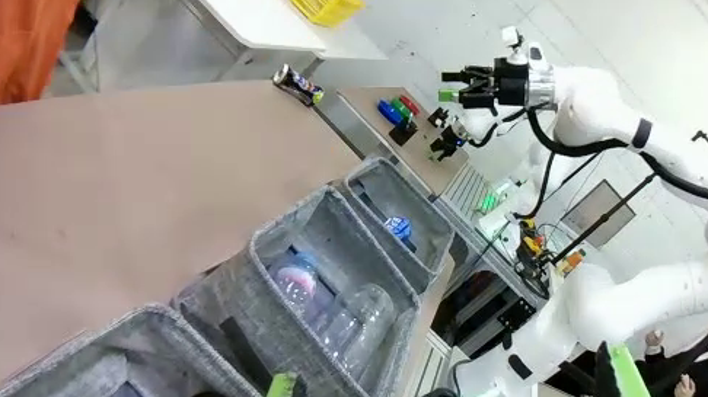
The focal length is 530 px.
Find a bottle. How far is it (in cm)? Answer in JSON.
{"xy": [296, 277], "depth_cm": 69.1}
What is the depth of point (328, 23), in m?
2.23
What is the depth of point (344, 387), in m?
0.48
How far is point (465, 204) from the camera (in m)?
2.28
